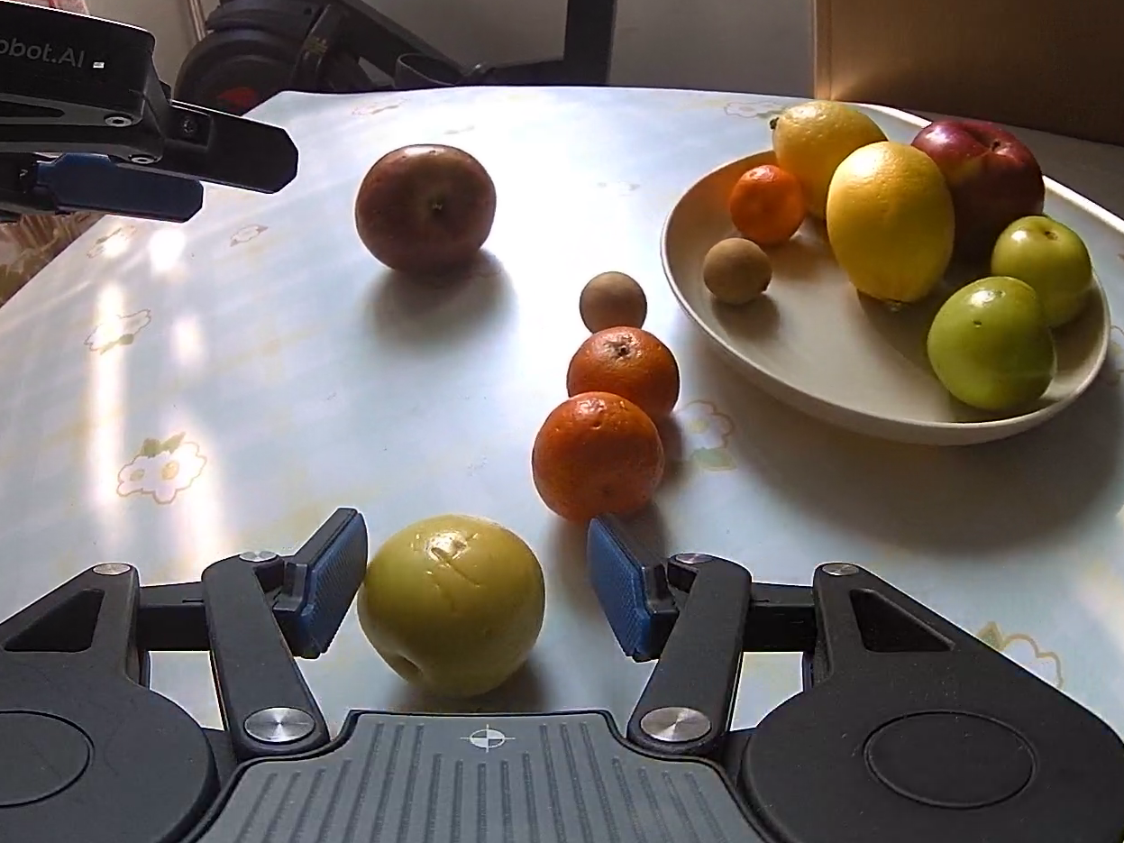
The dark red apple @ (427, 201) is approximately 6.2 centimetres in width.
The lemon @ (888, 205) appears at a camera distance of 20.3 centimetres.
In terms of distance to the camera, between the exercise bike @ (282, 26) and the dark red apple @ (427, 201) the larger belongs to the exercise bike.
